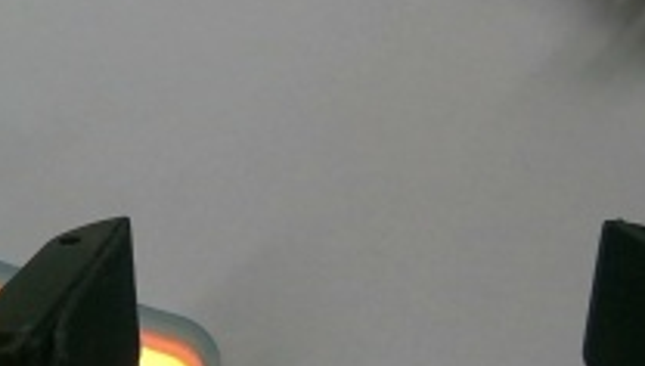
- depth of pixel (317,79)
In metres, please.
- 0.243 m.
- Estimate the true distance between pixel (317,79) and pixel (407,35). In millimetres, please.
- 54 mm.
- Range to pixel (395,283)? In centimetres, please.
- 19.7 cm.
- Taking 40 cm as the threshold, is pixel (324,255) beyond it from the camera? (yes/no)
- No.
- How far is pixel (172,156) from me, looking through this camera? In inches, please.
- 7.8 in.
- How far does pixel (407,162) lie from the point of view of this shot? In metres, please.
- 0.232 m.
